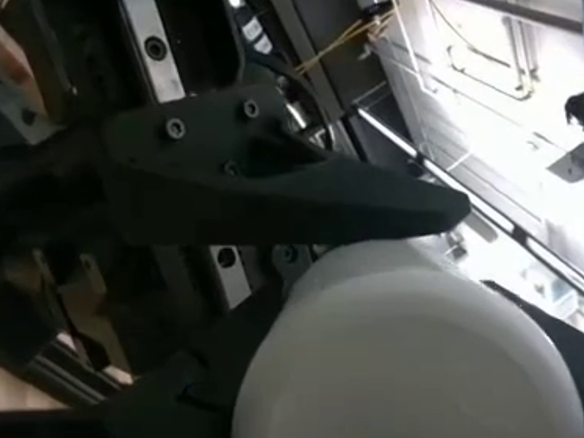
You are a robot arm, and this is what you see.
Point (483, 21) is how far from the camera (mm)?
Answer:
3267 millimetres
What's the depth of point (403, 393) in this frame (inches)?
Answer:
2.4 inches
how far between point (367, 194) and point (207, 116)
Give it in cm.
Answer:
4.7 centimetres
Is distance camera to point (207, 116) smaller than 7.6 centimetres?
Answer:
no
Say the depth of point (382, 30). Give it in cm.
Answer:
442.0 centimetres
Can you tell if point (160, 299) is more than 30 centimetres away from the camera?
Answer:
no
